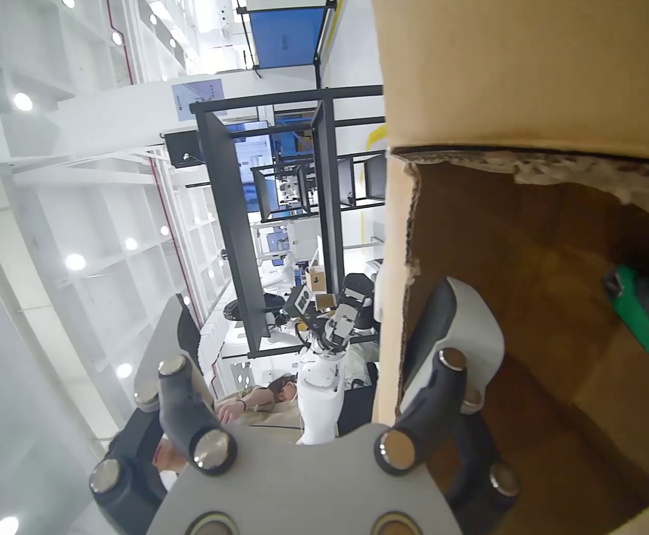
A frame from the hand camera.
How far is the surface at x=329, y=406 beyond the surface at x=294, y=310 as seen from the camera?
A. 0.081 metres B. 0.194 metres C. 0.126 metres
A
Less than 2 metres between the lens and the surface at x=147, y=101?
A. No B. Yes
A
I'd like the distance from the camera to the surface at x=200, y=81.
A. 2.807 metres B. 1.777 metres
A
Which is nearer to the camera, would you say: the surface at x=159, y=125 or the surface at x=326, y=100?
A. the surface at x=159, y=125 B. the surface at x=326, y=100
B
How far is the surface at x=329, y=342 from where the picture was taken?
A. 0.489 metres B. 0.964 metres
A
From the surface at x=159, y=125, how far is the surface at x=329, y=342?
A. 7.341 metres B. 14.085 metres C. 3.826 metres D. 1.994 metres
C
